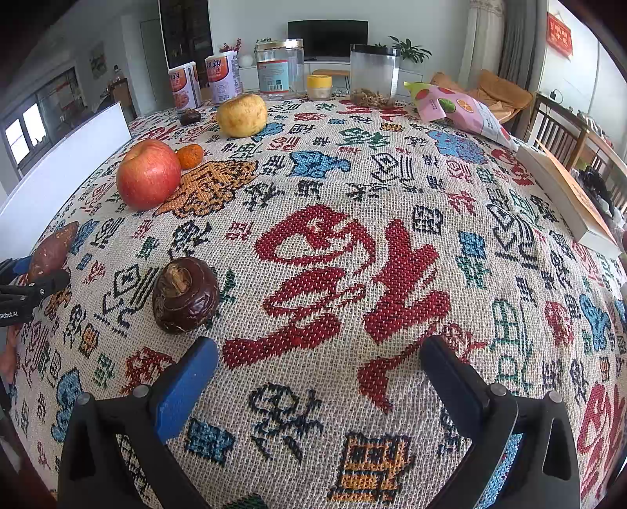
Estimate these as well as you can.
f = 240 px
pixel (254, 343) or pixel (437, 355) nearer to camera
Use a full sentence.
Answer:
From the camera's viewpoint, the closer of pixel (254, 343) and pixel (437, 355) is pixel (437, 355).
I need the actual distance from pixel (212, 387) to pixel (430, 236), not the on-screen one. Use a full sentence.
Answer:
Pixel (212, 387) and pixel (430, 236) are 0.159 m apart.
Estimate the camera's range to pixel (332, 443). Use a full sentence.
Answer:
From the viewpoint of this photo, pixel (332, 443) is 0.084 m away.
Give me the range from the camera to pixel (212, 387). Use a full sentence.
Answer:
By my estimate, pixel (212, 387) is 0.098 m from the camera.
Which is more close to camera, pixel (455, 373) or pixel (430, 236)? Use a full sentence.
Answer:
Looking at pixel (455, 373) and pixel (430, 236), what sits nearer the lens is pixel (455, 373).
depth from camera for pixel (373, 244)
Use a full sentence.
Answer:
The distance between the camera and pixel (373, 244) comes out to 0.149 m.
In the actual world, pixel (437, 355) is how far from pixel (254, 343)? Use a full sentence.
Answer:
From pixel (437, 355) to pixel (254, 343) it is 0.085 m.
